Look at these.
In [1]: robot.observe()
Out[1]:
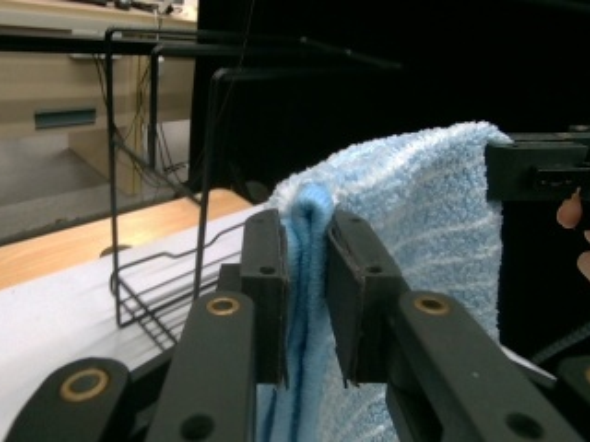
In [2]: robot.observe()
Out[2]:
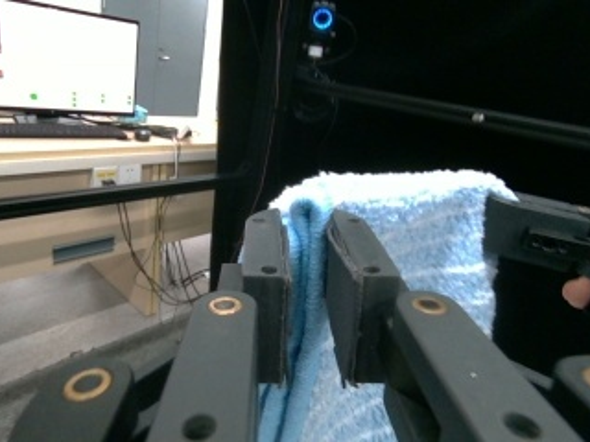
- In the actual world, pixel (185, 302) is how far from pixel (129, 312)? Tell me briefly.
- Just about 0.24 meters.
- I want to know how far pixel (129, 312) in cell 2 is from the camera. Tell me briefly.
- Looks like 1.67 meters.
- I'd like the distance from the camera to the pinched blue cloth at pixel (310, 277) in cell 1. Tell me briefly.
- That's 0.10 meters.
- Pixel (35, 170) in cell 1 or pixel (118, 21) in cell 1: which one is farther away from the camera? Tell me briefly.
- Pixel (35, 170) in cell 1 is the more distant one.
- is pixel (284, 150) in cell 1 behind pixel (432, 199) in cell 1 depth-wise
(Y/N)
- Y
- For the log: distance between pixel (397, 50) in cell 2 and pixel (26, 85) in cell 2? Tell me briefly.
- Roughly 1.22 meters.
